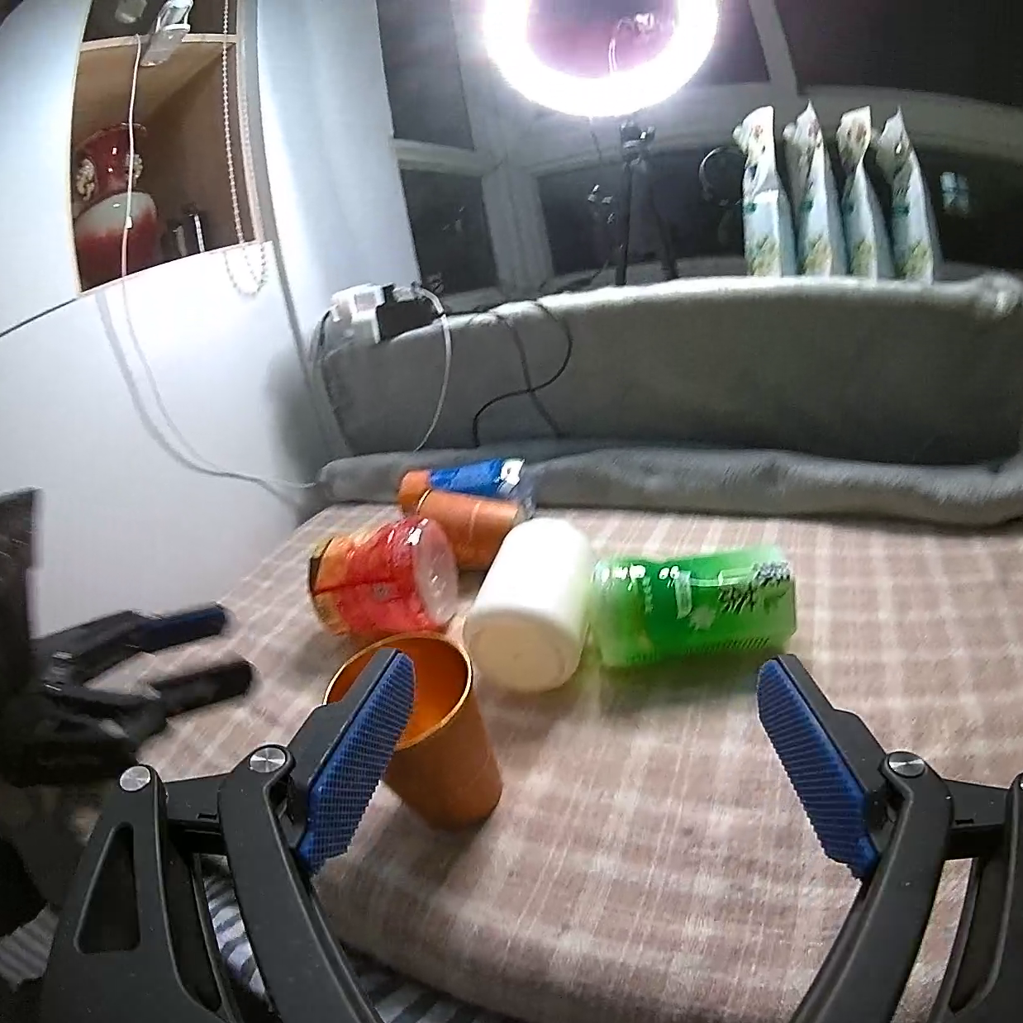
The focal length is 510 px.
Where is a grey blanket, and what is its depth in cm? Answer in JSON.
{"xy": [576, 475], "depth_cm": 49.9}
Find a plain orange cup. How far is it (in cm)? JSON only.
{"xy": [443, 770], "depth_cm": 19.2}
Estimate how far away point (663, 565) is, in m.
0.29
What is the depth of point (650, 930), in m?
0.16
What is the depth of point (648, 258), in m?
1.14
